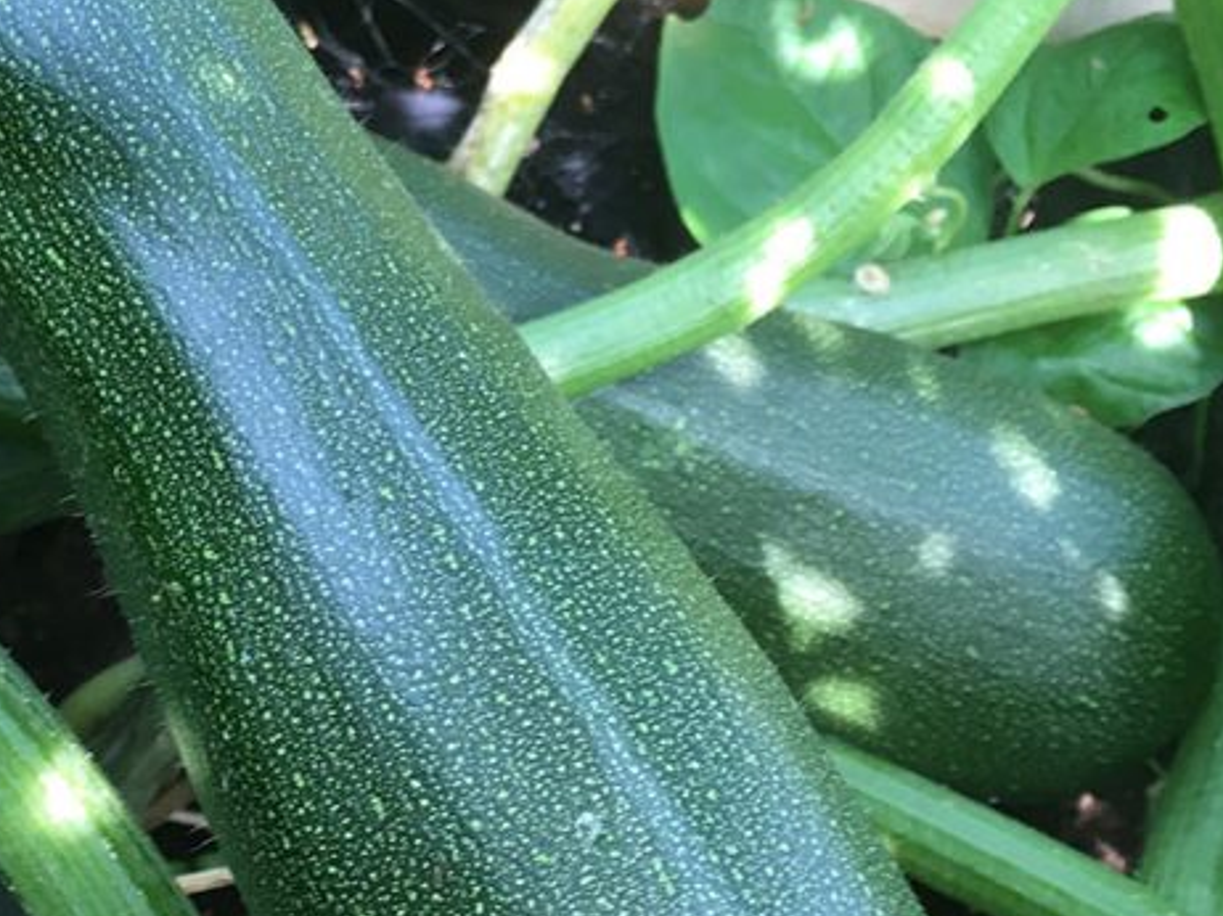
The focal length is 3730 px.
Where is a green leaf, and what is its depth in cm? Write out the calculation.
Pixel: (795, 104)
Endpoints: (665, 43), (991, 191)
Span in the image = sqrt((991 - 665)^2 + (191 - 43)^2) = 358 px
Actual span ≈ 6.2 cm
Depth = focal length * actual span / span in the image = 3730 * 6.2 / 358 = 64.6 cm
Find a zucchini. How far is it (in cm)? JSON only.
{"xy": [390, 623], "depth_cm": 46.3}
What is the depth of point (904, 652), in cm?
58.0
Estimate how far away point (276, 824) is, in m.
0.467
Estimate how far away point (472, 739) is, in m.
0.460
